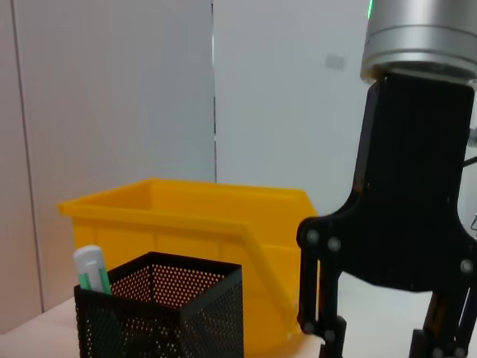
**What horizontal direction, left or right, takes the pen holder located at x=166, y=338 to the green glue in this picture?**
Left.

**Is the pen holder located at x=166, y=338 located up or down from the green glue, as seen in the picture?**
Down.

